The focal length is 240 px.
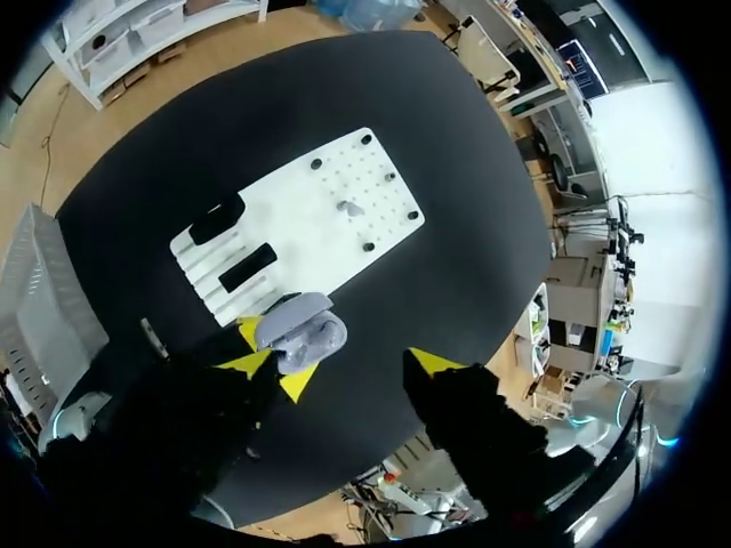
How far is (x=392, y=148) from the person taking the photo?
312 millimetres

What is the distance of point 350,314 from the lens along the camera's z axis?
0.992ft

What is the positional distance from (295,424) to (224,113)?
0.430m

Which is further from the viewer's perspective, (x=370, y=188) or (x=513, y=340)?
(x=513, y=340)

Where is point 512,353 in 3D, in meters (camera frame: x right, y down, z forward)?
(1.239, 0.670, 1.460)

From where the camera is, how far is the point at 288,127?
263mm

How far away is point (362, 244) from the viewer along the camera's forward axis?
0.972 feet

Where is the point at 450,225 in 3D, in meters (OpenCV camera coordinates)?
(0.156, -0.063, 0.351)

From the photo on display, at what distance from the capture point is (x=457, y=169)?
0.355 metres

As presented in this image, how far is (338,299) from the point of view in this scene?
0.296m

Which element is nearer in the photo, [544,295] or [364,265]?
[364,265]

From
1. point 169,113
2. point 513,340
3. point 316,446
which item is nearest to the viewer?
point 169,113

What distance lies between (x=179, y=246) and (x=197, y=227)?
41 mm

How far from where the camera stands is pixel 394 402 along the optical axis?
0.334 metres

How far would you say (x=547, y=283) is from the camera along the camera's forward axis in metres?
1.336

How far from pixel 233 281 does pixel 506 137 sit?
60.8cm

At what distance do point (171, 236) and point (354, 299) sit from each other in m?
0.240

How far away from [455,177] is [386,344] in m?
0.285

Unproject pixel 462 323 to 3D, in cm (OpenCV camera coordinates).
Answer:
(18.8, 9.7, 37.0)

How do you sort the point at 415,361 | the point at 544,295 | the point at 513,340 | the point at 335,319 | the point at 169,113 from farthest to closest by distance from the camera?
the point at 513,340 > the point at 544,295 > the point at 169,113 > the point at 335,319 > the point at 415,361

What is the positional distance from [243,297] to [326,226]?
0.411 ft

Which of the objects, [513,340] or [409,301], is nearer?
[409,301]

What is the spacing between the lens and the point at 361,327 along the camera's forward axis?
30.9 cm
